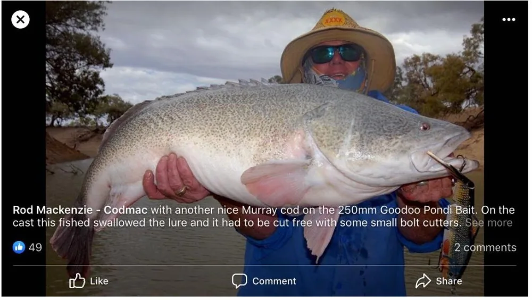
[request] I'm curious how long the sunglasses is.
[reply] Roughly 0.15 meters
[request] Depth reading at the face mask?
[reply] Roughly 1.53 meters
